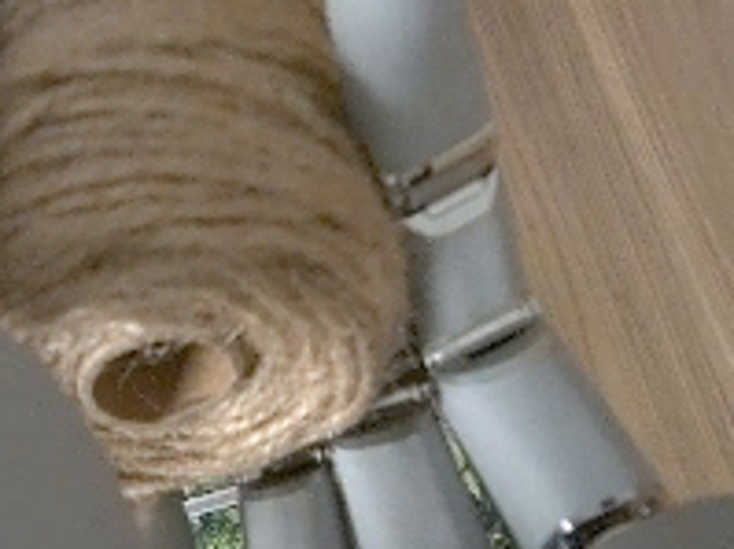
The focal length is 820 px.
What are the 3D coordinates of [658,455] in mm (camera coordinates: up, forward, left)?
(-93, 487, -149)

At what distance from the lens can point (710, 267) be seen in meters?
0.428

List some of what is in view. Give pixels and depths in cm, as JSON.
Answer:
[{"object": "spool", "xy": [171, 127], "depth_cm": 9.5}]

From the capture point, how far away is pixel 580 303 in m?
0.525

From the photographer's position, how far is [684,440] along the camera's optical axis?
46.4cm

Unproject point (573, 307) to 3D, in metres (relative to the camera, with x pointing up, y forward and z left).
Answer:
(-0.022, 0.532, -0.113)

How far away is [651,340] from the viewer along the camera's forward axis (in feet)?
1.559

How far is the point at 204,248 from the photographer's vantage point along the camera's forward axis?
93mm

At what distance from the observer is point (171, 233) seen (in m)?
0.092

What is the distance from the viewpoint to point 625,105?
1.507 feet

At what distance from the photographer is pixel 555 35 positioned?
498mm
